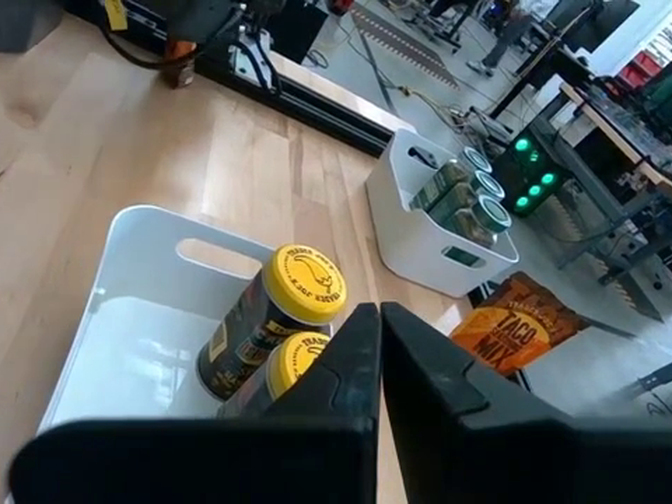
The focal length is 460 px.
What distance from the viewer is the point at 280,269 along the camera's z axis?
0.240 meters

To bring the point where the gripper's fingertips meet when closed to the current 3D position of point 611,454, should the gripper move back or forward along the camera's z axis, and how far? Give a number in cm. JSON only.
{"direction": "back", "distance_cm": 7.4}

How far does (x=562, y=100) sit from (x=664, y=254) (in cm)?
173.7

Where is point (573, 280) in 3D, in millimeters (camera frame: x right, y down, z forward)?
(1688, 204, 3250)

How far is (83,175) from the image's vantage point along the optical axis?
35.8 cm

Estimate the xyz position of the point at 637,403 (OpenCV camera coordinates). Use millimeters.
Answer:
(1677, 844, 2534)

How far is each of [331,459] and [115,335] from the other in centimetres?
28.6

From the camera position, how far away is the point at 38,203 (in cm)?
31.7

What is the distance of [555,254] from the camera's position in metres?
3.409

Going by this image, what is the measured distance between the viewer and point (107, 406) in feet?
0.828

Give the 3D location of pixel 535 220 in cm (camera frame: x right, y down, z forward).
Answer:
(161.4, -25.6, 370.1)

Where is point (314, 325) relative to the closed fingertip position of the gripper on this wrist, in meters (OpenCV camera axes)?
(-0.021, 0.021, 0.135)

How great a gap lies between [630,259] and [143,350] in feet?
13.186

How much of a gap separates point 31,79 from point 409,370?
0.460 m

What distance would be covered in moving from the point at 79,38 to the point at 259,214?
0.276m

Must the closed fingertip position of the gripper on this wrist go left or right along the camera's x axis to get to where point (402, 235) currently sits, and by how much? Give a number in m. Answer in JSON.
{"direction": "right", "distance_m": 0.061}

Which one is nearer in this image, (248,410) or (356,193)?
(248,410)

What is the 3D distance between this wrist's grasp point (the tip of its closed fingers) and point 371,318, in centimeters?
1.4

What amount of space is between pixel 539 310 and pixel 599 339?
2.871 meters

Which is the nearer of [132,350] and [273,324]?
[273,324]

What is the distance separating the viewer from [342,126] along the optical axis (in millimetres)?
649

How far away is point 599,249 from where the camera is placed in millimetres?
3529

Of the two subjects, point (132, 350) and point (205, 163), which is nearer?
point (132, 350)

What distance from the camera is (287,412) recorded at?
0.059 metres

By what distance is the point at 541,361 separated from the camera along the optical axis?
2.262 m

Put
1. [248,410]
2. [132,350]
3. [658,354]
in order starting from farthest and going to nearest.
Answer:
[658,354]
[132,350]
[248,410]

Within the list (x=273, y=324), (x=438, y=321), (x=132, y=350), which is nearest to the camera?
(x=273, y=324)
